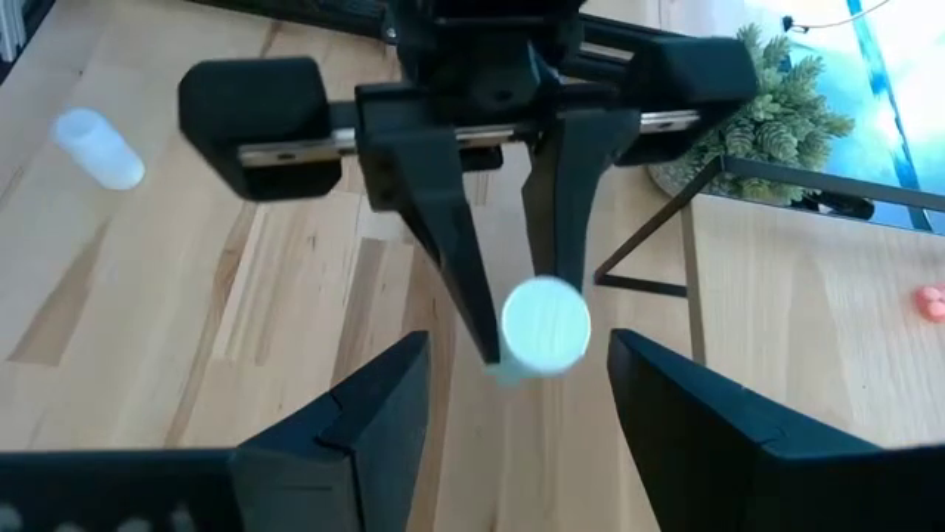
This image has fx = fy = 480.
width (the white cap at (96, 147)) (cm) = 3.4
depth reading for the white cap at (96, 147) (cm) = 33.2
